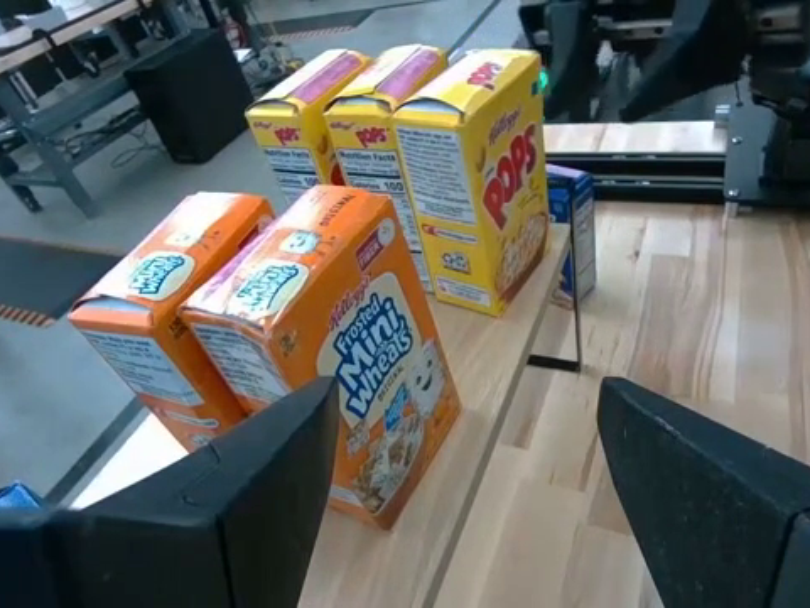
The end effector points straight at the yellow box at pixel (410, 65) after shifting 0.019m to the left and 0.077m up.
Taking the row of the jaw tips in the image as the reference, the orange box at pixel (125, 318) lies above it.
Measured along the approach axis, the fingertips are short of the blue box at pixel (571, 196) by 0.337m.
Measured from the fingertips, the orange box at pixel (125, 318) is 0.125m away.
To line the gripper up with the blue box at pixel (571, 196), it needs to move 0.101m to the right.
